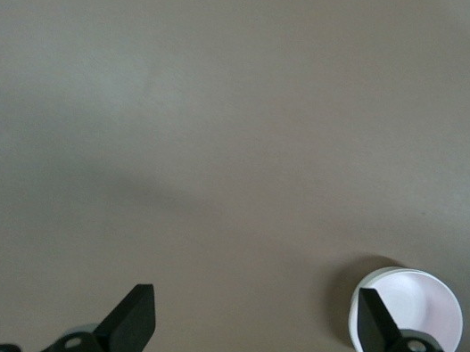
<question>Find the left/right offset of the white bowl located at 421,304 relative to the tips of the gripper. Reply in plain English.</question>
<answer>Lining my fingers up with the white bowl located at 421,304 takes a sideways move of 17.3 centimeters to the right.</answer>
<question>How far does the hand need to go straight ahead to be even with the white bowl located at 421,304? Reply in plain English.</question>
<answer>Looking down the gripper's axis, the fingertips are behind the white bowl located at 421,304 by 21.9 centimeters.</answer>
